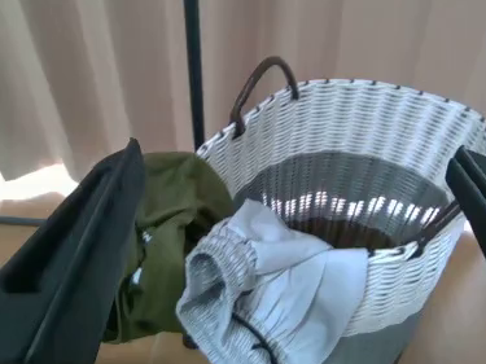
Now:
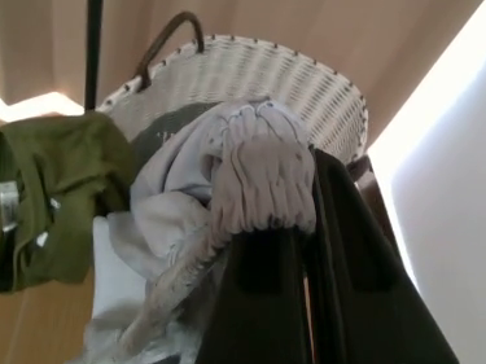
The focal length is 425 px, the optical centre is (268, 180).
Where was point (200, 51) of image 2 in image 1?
[295, 97]
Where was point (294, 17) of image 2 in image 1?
[397, 62]
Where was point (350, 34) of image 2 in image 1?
[463, 68]
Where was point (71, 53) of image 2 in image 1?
[189, 134]
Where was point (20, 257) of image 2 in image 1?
[121, 298]
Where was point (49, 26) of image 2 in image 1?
[169, 112]
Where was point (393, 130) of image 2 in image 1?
out of view
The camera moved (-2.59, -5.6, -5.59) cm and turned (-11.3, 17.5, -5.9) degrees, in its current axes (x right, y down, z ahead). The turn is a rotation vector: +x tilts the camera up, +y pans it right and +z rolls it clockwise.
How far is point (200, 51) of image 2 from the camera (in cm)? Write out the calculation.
Match in image 1: (295, 97)
Lens distortion: small
Without the rotation = (295, 97) rotated by (11.3, -17.5, 5.9) degrees = (174, -2)
Shift in y = -2 - 51 = -53 px
Pixels from centre = -2 - 180 = -182 px
Depth = (focal length * move down - pixels from centre * move ahead) / shift = (425 * (-5.6) - (-182) * (-5.59)) / (-53) = (-2380 - 1017.38) / (-53) = -3397.38 / (-53) = 64.1 cm
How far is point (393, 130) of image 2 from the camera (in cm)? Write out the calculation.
Match in image 1: out of view, so can't triangulate
Depth ≈ 114.5 cm
